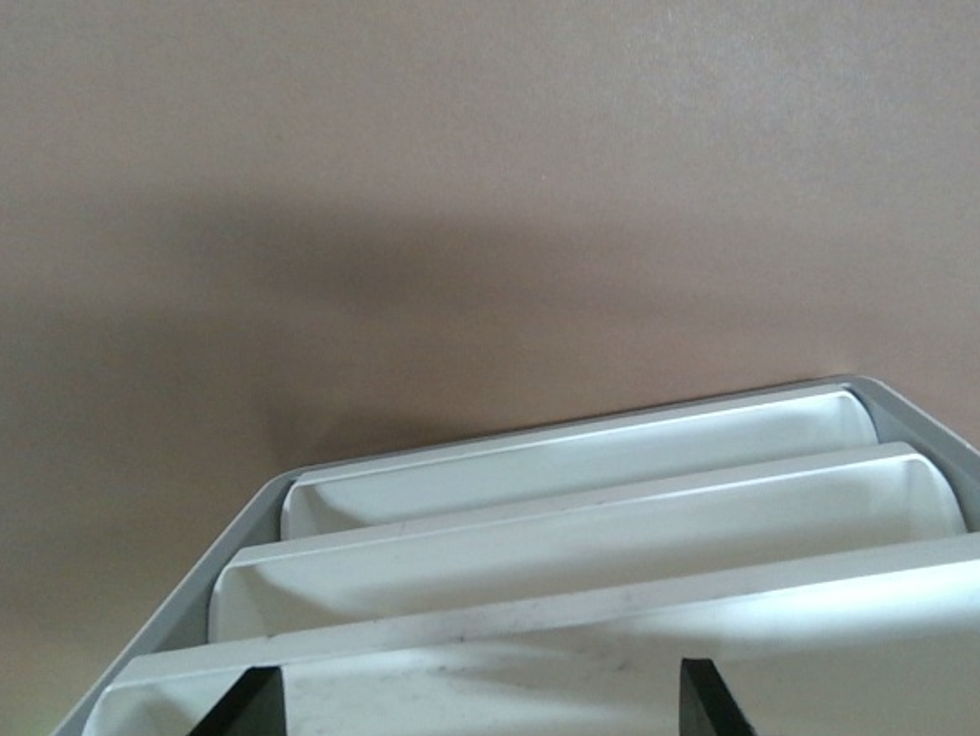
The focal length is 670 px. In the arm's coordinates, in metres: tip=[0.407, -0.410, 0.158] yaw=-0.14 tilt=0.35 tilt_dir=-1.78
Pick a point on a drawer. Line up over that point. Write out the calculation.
Drawer: at (573, 695)
Spot straight below the gripper: (487, 661)
Gap right in the picture ≈ 0.022 m
Gap up in the picture ≈ -0.010 m
Picture right, in the arm's axes = (cos(yaw), sin(yaw)) = (cos(-0.14), sin(-0.14)) = (0.990, -0.140)
Picture up, in the arm's axes = (-sin(yaw), cos(yaw)) = (0.140, 0.990)
Move = gap right × picture right + gap up × picture up = 0.022 × (0.990, -0.140) + (-0.010) × (0.140, 0.990) = (0.020, -0.013) m
New position = tip + move = (0.407, -0.410) + (0.020, -0.013) = (0.427, -0.423) m
Distance to move = √(0.020² + (-0.013)²) = 0.024 m
Lined up to begin with (within 0.02 m)? 0.024 ≥ 0.02, so no
